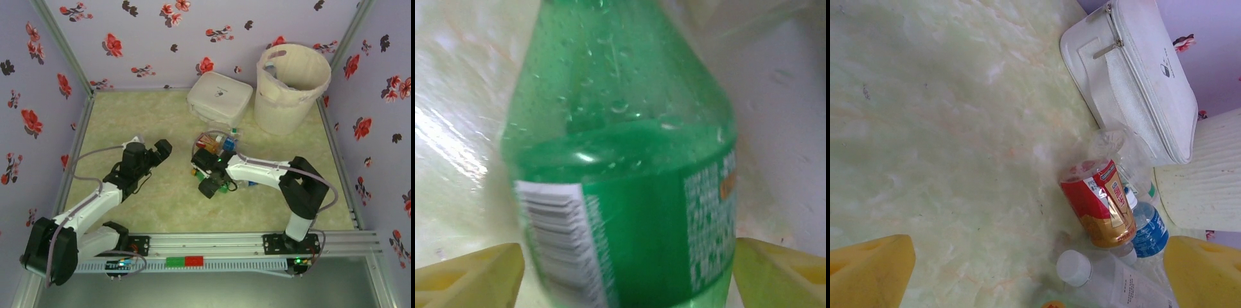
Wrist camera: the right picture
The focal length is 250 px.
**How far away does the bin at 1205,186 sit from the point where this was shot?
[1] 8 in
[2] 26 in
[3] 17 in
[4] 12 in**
3

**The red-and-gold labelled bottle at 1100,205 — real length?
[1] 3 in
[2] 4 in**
2

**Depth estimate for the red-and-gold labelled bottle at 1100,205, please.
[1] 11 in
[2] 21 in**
1

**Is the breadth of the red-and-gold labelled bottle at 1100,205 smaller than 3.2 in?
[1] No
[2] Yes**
2

